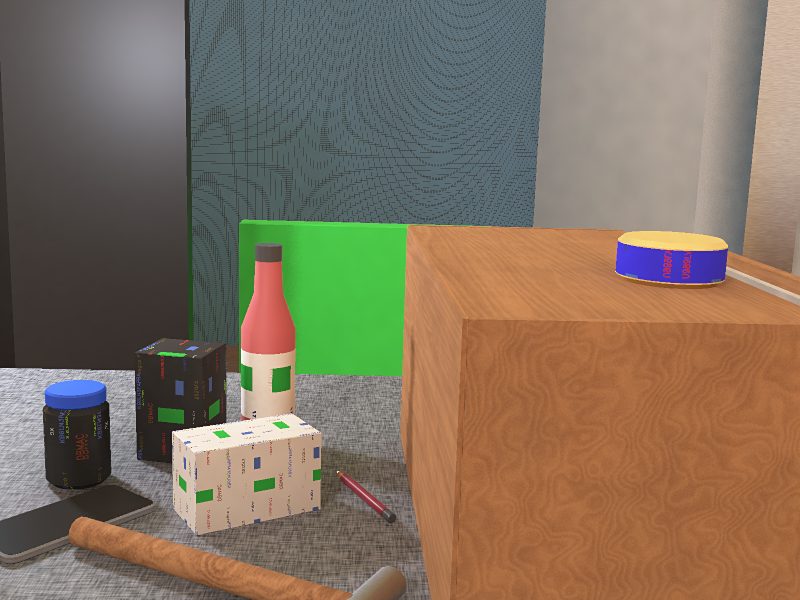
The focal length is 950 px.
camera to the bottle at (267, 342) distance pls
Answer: 102.6 cm
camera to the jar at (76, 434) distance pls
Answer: 92.4 cm
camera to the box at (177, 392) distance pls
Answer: 100.0 cm
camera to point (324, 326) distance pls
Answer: 284.1 cm
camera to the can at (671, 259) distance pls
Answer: 71.9 cm
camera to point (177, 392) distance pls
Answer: 100.0 cm
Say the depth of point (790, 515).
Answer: 63.3 cm
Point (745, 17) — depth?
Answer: 334.0 cm
